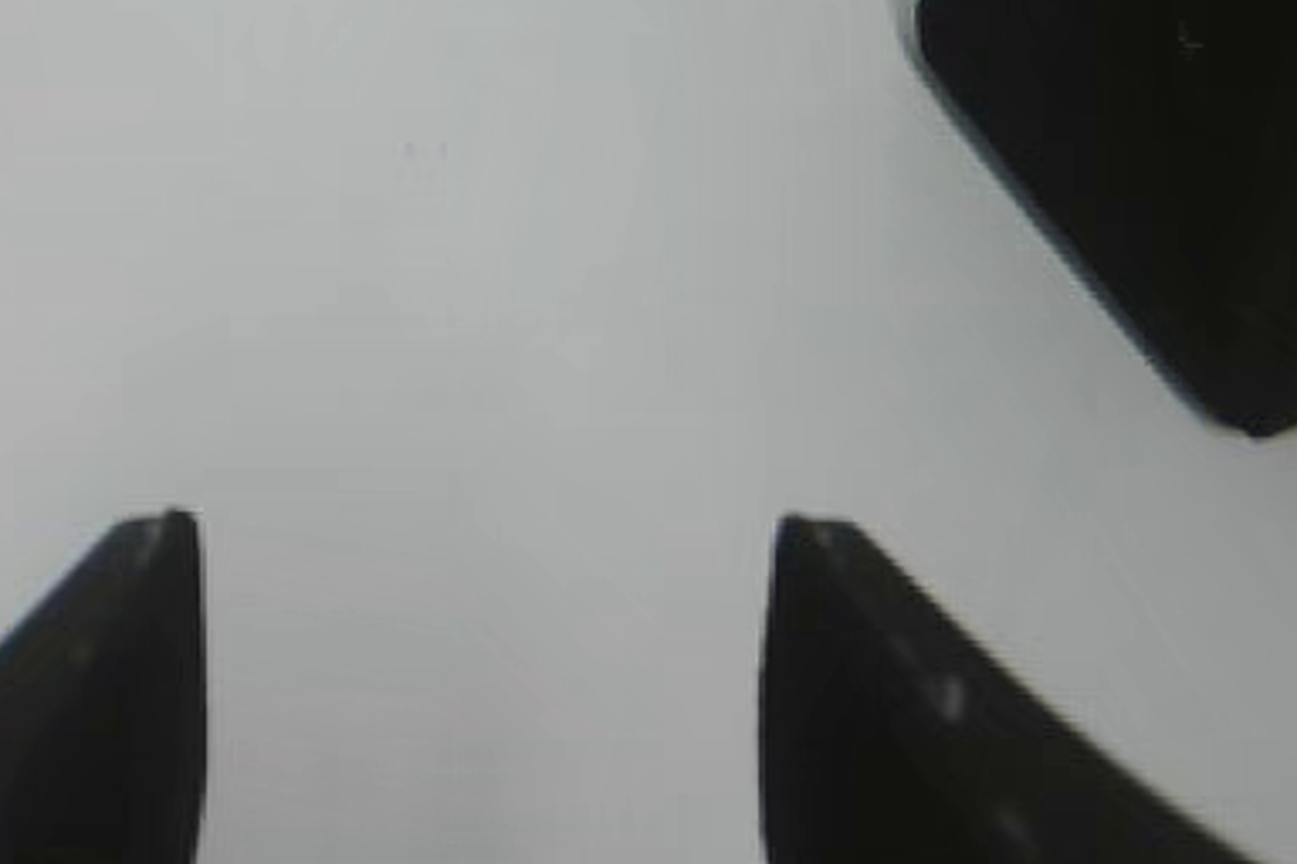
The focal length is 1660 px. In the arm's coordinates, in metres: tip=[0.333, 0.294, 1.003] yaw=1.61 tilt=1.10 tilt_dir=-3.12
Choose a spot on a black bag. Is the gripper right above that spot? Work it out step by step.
Black bag: at (1227, 5)
Where the gripper would land: below the image
Offset right in the image ~ 0.164 m
Offset up in the image ~ 0.216 m
Image right, in the arm's axes = (cos(yaw), sin(yaw)) = (cos(1.61), sin(1.61)) = (-0.039, 0.999)
Image up, in the arm's axes = (-sin(yaw), cos(yaw)) = (-0.999, -0.039)
Move = offset right * image right + offset up * image up = 0.164 * (-0.039, 0.999) + 0.216 * (-0.999, -0.039) = (-0.222, 0.155) m
Target = tip + move = (0.333, 0.294) + (-0.222, 0.155) = (0.111, 0.449) m
Length of the move = sqrt((-0.222)**2 + 0.155**2) = 0.271 m
Lined up (within 0.02 m)? 0.271 >= 0.02, so no
